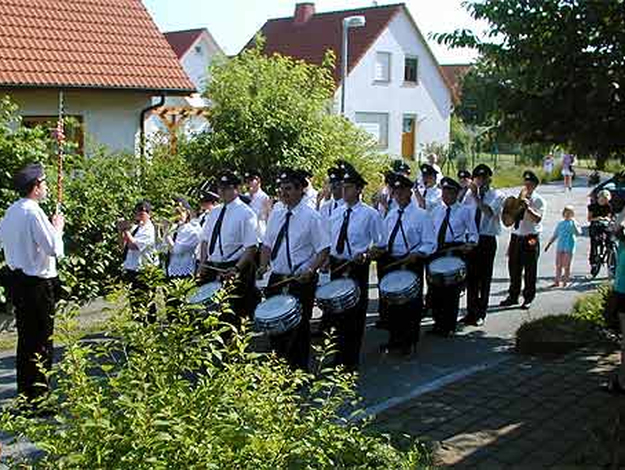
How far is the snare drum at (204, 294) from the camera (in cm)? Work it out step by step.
Opposite edges: (188, 302), (221, 283)
Actual size ≈ 35.0 cm
Size in pixels = √((221 − 188)² + (302 − 283)²) = 38 px
Focal length ≈ 840 px
Distance = focal length × actual size ÷ size in pixels = 840 × 35.0 ÷ 38 = 773.7 cm
